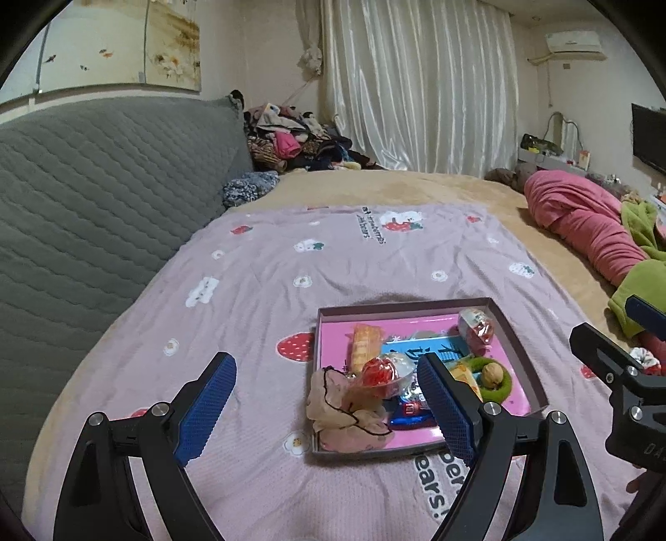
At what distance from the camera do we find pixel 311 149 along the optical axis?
160.0 cm

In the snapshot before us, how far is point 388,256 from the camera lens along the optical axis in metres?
0.557

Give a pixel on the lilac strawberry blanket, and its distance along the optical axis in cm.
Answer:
(333,258), 56.3 cm

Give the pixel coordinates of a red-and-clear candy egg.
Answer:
(381, 373)

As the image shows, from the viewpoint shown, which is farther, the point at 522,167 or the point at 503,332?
the point at 522,167

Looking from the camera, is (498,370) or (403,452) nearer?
(403,452)

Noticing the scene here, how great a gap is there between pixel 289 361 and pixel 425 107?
8.685 feet

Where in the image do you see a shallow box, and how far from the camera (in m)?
(516,350), 0.309 m

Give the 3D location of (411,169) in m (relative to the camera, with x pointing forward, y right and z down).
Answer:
(2.193, 0.787, -1.105)

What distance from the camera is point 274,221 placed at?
768mm

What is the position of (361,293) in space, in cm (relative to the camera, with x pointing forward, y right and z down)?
(45.7, 5.8, 1.5)

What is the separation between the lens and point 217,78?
1.302m

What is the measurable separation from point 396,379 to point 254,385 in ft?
0.625

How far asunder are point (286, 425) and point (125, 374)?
0.285 metres

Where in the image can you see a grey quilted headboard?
[83,200]

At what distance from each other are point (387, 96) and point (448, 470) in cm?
260.5

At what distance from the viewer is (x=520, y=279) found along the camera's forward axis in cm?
46.4

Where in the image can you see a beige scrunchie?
(344,410)

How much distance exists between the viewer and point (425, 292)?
1.478 feet

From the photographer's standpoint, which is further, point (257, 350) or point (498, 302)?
point (498, 302)

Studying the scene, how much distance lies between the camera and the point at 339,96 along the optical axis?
193.8 centimetres

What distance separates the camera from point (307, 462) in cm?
23.7
